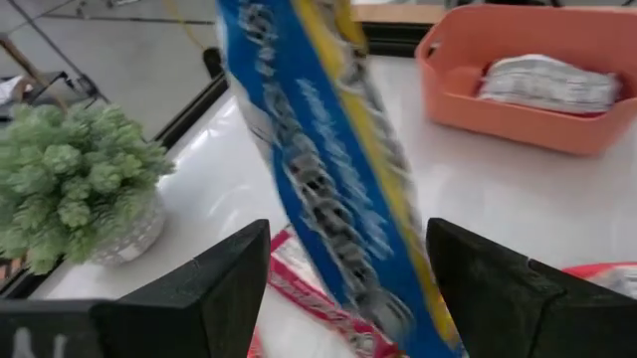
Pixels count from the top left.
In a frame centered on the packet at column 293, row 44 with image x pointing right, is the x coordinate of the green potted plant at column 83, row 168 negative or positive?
Negative.

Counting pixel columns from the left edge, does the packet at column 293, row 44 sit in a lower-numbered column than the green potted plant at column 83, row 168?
No.

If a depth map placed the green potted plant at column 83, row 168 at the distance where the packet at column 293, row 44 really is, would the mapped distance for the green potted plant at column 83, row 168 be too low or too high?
Too low.

